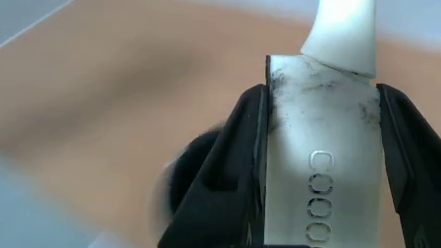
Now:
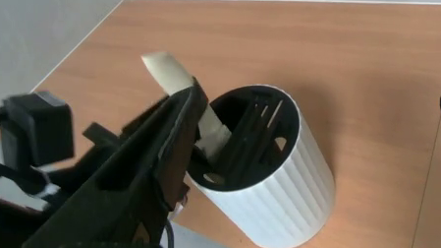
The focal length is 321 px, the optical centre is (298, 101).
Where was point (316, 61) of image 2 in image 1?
hidden
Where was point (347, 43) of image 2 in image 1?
hidden
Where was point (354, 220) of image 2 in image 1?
out of view
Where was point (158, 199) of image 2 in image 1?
on the gripper
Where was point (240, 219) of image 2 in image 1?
out of view
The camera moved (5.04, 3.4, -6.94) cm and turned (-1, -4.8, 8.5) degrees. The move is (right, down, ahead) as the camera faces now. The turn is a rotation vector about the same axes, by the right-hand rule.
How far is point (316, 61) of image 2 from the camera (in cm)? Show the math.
In image 1: hidden, so can't triangulate
Depth: about 69.6 cm
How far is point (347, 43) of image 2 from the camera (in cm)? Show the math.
In image 1: hidden, so can't triangulate
Depth: about 70.2 cm
